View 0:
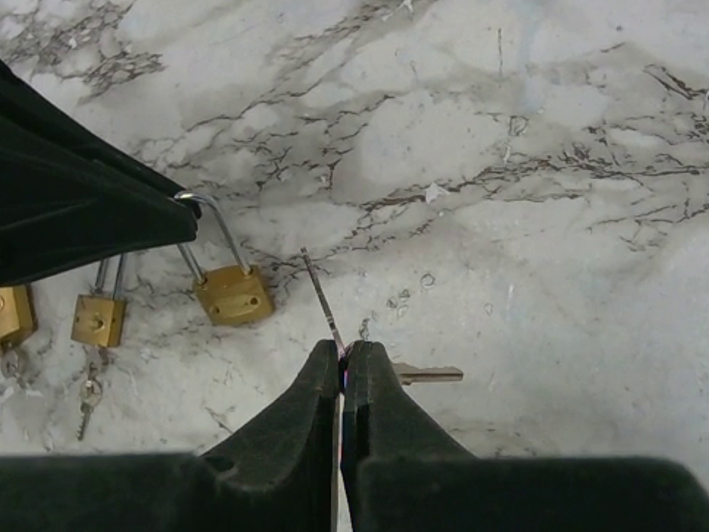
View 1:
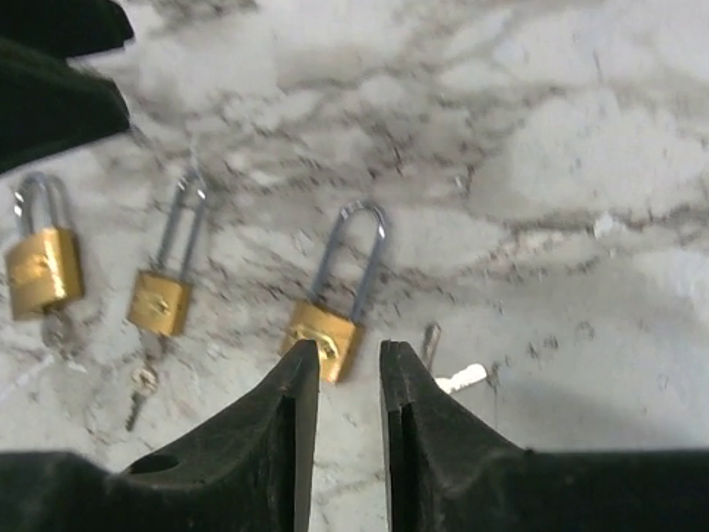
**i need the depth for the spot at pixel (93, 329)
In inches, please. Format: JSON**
{"value_in": 12.2}

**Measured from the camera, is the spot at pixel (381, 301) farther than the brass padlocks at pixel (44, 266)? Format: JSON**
{"value": false}

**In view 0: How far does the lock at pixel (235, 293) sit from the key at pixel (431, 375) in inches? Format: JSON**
{"value_in": 3.9}

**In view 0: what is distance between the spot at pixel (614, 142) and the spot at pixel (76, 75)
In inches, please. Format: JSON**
{"value_in": 12.9}

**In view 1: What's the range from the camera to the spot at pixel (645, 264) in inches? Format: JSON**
{"value_in": 7.4}

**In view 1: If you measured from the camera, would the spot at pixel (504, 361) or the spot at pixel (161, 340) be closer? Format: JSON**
{"value": "spot at pixel (504, 361)"}

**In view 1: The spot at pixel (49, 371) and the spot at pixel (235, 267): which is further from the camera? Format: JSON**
{"value": "spot at pixel (49, 371)"}

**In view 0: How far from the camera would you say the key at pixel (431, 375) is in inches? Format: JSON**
{"value_in": 9.1}

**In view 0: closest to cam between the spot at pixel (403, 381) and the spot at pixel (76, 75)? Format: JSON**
{"value": "spot at pixel (403, 381)"}

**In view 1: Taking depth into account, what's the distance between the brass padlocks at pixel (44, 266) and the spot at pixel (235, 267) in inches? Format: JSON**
{"value_in": 4.6}

